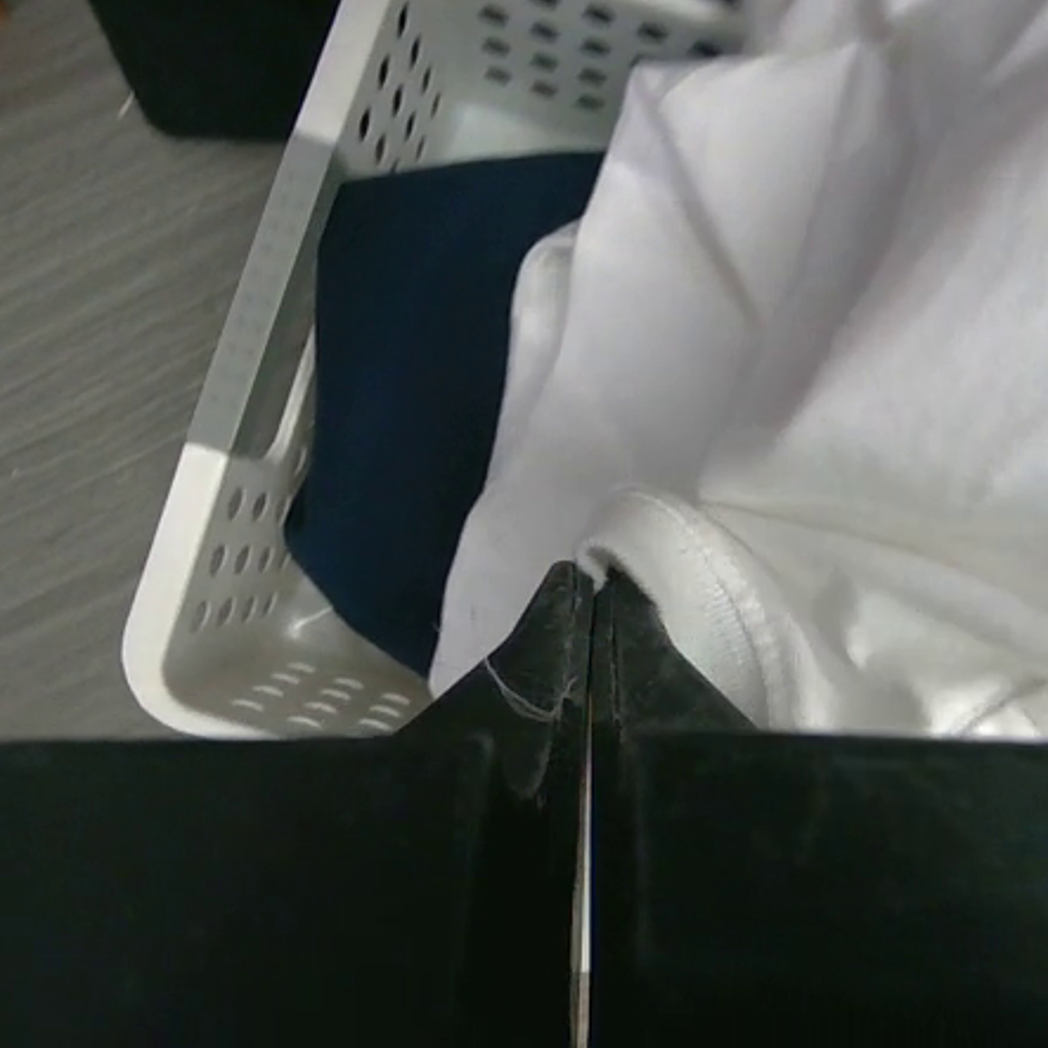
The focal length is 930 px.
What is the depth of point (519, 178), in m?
0.250
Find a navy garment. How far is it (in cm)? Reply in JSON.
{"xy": [424, 249], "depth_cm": 24.1}
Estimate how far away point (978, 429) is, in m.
0.146
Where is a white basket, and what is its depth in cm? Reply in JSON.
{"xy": [483, 41], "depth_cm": 27.0}
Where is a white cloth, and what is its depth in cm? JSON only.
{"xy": [940, 374], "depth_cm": 14.8}
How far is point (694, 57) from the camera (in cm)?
24.7
